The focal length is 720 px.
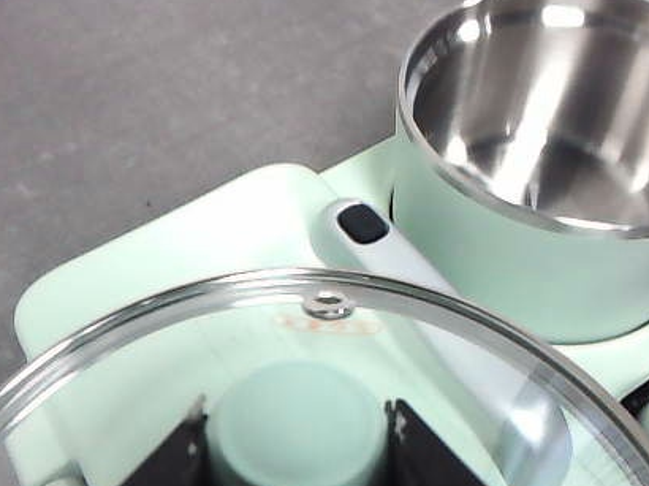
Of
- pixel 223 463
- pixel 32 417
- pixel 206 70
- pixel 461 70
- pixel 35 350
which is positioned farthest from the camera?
pixel 206 70

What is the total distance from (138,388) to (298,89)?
39.4cm

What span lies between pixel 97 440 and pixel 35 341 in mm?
162

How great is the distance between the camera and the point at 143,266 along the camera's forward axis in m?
0.333

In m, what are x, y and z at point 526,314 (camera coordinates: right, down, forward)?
(0.091, 0.032, 0.327)

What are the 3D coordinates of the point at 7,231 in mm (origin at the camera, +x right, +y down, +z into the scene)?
(-204, -7, 457)

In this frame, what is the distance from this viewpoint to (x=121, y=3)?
604 mm

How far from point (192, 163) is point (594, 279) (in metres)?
0.287

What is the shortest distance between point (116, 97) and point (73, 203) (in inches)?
4.09

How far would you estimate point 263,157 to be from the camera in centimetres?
49.6

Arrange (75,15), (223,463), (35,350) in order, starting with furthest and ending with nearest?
(75,15) → (35,350) → (223,463)

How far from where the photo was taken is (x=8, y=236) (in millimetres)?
455

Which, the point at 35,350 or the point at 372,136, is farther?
the point at 372,136

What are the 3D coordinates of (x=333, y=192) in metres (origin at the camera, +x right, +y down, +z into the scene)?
(0.004, -0.025, 0.361)

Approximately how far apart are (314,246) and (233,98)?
9.22 inches

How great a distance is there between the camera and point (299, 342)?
7.44 inches

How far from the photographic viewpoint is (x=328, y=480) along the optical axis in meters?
0.102

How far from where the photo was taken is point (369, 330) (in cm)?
19.4

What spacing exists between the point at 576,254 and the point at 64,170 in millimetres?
348

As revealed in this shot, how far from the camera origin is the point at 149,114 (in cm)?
52.3

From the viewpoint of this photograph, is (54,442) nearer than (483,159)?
Yes

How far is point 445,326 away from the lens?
0.188 m
